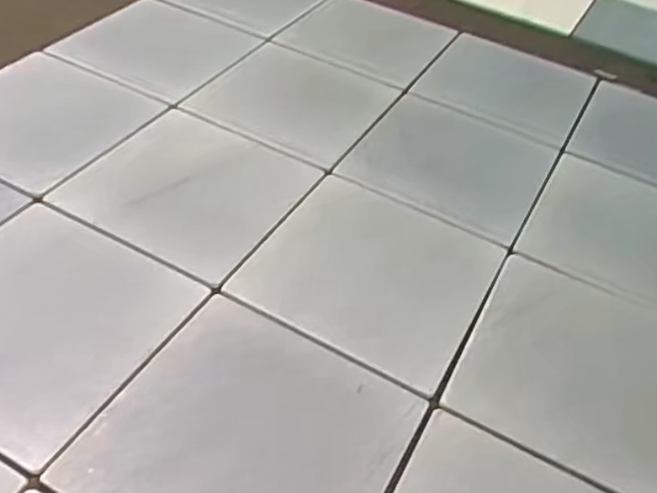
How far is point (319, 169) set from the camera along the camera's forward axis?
3.606 ft

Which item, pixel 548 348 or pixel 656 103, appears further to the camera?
pixel 656 103

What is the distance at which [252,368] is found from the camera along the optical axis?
0.800 m

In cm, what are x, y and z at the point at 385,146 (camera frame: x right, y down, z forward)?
(9.8, -17.1, 115.5)

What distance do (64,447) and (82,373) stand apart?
0.306 ft

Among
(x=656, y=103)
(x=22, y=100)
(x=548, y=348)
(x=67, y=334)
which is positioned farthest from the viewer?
(x=656, y=103)

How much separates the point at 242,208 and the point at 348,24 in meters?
0.609

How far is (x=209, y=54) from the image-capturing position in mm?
1315

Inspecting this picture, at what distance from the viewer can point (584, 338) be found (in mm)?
902

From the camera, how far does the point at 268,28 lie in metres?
1.423

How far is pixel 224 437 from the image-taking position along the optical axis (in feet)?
2.420

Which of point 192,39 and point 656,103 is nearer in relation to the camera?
point 192,39

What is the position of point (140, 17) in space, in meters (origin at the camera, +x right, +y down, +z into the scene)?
(-0.391, -0.475, 1.394)

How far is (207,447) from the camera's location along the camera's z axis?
0.726 meters

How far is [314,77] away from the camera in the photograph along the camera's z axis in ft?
4.135

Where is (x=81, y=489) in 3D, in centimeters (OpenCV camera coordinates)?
(-24.6, 24.1, 66.8)

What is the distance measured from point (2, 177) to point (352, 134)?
1.832 ft

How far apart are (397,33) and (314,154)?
44.1 centimetres

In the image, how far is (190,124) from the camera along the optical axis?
3.763 feet

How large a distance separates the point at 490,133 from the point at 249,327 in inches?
24.55

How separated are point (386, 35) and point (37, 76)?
686mm

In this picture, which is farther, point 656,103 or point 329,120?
point 656,103

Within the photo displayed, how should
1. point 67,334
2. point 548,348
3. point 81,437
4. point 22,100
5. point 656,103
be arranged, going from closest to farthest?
point 81,437, point 67,334, point 548,348, point 22,100, point 656,103
